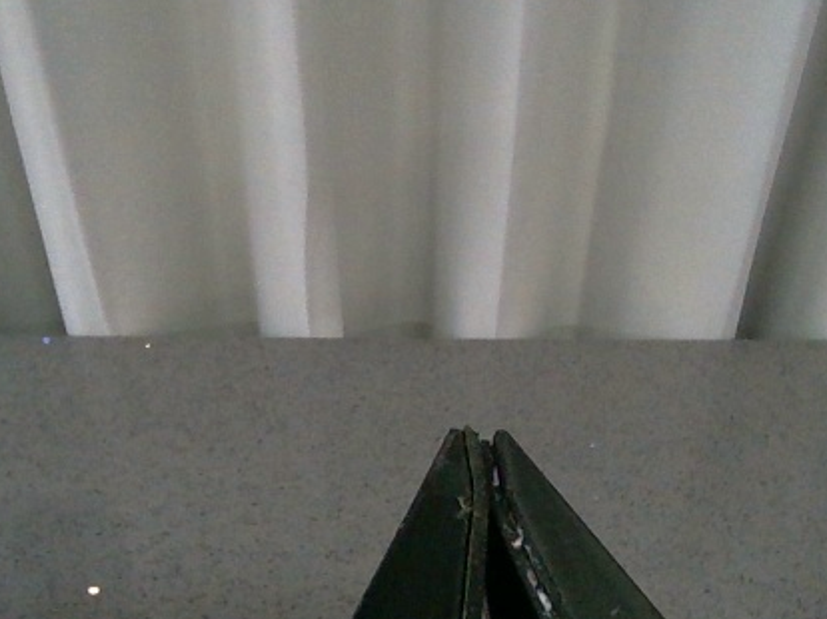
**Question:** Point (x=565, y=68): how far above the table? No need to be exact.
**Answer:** It's 0.21 m up.

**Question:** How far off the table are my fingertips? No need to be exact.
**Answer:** The drop is 0.28 m.

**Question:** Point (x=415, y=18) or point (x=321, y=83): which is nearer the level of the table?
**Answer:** Point (x=321, y=83) is lower.

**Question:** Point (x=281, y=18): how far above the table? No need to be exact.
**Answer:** It's 0.24 m up.

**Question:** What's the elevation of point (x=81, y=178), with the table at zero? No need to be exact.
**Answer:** Its height is 0.14 m.

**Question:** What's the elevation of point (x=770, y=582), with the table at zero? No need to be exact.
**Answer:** It's 0.00 m up.

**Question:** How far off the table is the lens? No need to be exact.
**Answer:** It's 0.35 m up.

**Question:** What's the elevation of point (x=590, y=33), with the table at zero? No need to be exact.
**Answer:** It's 0.23 m up.

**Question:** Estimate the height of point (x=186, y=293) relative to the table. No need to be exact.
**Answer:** It's 0.02 m up.

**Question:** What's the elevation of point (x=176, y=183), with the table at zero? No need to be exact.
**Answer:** It's 0.12 m up.

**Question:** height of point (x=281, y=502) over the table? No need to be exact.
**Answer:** Its height is 0.00 m.

